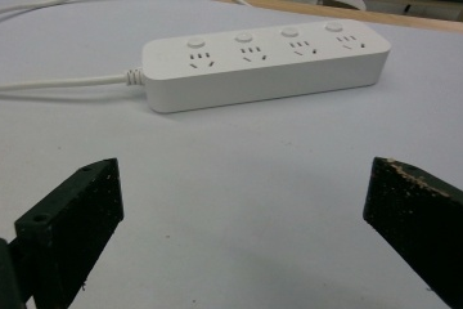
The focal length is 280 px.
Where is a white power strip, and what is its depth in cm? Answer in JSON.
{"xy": [265, 61], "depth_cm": 21.3}
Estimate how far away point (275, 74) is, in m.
0.213
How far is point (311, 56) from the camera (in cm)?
21.6
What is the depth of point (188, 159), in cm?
18.7
